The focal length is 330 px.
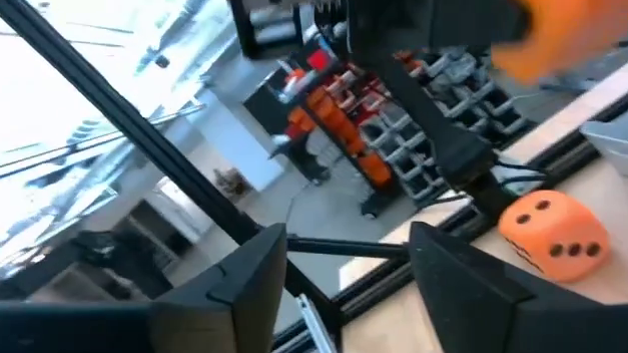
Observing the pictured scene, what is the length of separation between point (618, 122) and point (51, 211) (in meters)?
5.074

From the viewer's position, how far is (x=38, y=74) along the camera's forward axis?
310.9 cm

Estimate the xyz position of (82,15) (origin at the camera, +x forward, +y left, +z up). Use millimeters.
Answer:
(3051, 2185, 1517)

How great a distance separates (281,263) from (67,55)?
563mm

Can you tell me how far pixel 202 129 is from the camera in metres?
4.422

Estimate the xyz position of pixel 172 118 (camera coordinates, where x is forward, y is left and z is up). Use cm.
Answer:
(438.5, 191.3, 77.9)

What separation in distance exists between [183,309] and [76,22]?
4.045m

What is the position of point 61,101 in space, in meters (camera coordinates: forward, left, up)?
(3.505, 2.745, 0.811)

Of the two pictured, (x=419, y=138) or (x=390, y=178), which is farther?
(x=390, y=178)

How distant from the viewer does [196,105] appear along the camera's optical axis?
4.351 metres

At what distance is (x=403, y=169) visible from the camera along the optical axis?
2.170m

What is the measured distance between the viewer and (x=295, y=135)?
4.136 m

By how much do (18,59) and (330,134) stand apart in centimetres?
282.0

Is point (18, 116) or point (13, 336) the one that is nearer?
point (13, 336)

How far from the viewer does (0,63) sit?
2.725m

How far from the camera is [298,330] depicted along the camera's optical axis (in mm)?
675

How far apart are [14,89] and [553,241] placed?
4.115 m

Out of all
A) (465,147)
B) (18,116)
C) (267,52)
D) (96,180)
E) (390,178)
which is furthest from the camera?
(96,180)

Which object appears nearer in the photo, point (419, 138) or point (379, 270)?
point (379, 270)

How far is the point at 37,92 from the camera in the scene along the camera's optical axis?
10.539ft

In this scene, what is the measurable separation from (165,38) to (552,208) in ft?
14.848

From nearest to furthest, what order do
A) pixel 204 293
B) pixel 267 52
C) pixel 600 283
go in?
pixel 204 293
pixel 267 52
pixel 600 283

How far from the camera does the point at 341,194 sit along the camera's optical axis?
3.715 metres
